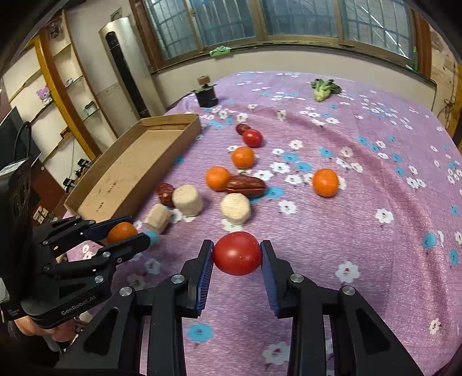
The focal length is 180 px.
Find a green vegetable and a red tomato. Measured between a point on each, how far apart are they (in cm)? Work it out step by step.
Green vegetable: at (323, 88), depth ~ 36.5 cm
Red tomato: at (236, 253), depth ~ 10.1 cm
Gap across the image ~ 40.3 cm
Depth gap = 36.5 - 10.1 = 26.4 cm
Total distance = sqrt(gap across the image**2 + depth gap**2) = sqrt(40.3**2 + 26.4**2) = 48.2 cm
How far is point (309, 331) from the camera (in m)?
0.04
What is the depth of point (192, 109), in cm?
45.3
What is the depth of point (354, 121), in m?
0.28
